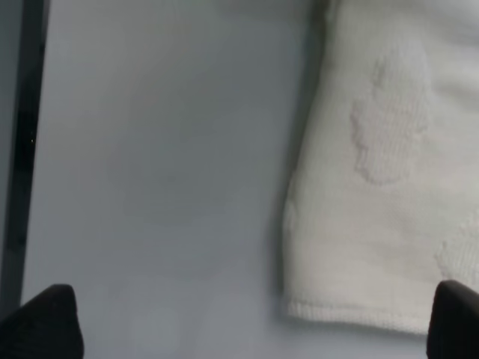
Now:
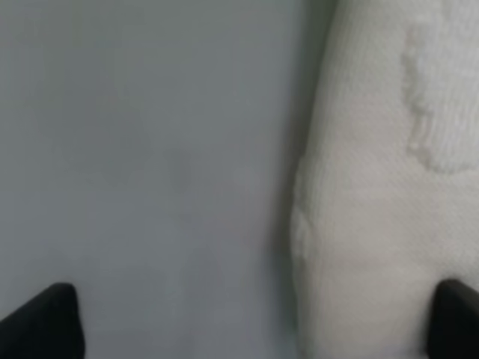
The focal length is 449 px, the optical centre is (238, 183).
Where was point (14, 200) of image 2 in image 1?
[131, 201]
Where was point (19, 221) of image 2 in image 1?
[131, 214]
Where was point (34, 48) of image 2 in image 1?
[160, 116]
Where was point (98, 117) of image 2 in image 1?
[189, 155]
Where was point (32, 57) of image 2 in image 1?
[158, 120]
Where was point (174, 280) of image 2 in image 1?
[219, 260]
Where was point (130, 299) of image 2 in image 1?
[191, 271]
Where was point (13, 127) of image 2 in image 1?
[140, 158]
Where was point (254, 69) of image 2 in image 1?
[278, 134]
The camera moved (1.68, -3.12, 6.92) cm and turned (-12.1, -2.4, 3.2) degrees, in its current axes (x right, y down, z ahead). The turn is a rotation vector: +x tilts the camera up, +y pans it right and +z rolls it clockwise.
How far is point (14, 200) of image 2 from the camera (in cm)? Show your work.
Same point in image 1: (131, 201)
Lens distortion: small
Without the rotation = (131, 201) rotated by (12.1, 2.4, -3.2) degrees = (148, 111)
Disparity in x = 148 - 14 = 134 px
Pixels from centre = 148 - 238 = -90 px
Depth = (focal length * move right - pixels from centre * move ahead) / disparity = (449 * 1.68 - (-90) * 6.92) / 134 = (754.32 - (-622.8)) / 134 = 1377.12 / 134 = 10.3 cm
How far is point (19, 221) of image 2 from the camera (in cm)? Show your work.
Same point in image 1: (131, 214)
Lens distortion: small
Without the rotation = (131, 214) rotated by (12.1, 2.4, -3.2) degrees = (149, 124)
Disparity in x = 149 - 19 = 130 px
Pixels from centre = 149 - 238 = -89 px
Depth = (focal length * move right - pixels from centre * move ahead) / disparity = (449 * 1.68 - (-89) * 6.92) / 130 = (754.32 - (-615.88)) / 130 = 1370.2 / 130 = 10.5 cm
